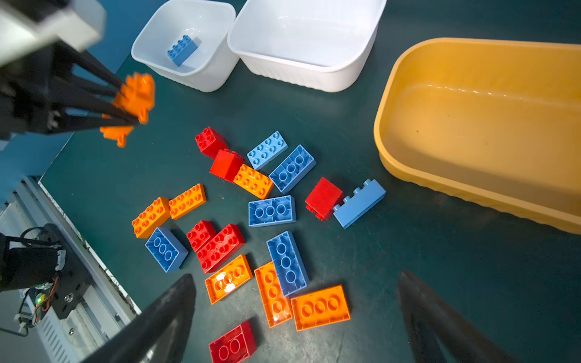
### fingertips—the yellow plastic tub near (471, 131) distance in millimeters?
Around 304 mm, I'd say.

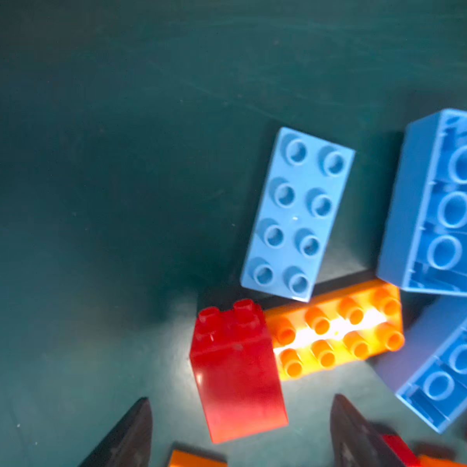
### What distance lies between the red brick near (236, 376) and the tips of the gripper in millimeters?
Around 6 mm to the red brick near (236, 376).

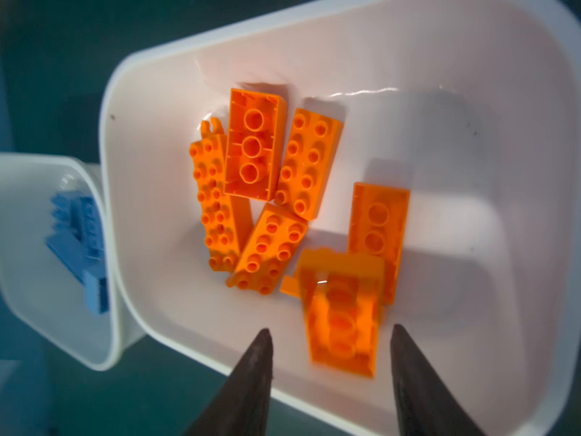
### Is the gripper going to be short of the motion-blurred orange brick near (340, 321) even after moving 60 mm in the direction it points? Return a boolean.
False

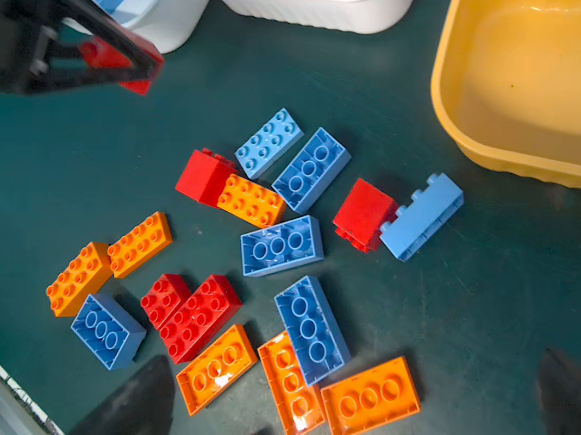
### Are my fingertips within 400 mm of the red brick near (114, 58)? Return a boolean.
True

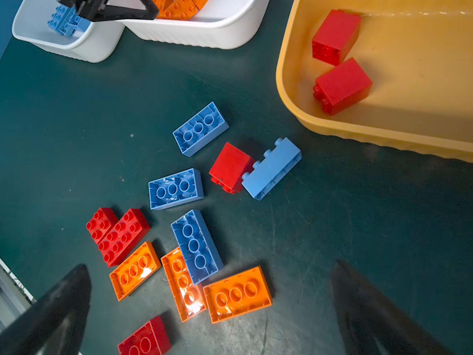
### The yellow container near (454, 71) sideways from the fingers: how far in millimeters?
It comes to 241 mm to the right.

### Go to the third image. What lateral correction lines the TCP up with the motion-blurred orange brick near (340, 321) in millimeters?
Looks like 8 mm to the right.

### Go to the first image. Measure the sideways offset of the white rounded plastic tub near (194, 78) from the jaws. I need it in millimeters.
Best guess: 179 mm to the left.

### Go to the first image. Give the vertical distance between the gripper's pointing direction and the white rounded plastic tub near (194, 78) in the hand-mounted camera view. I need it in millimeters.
Just 68 mm up.

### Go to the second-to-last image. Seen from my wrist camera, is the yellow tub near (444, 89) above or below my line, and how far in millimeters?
Moving 24 mm up aligns it.

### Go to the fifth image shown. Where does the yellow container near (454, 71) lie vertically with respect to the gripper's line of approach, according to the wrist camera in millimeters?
Offset is 45 mm up.

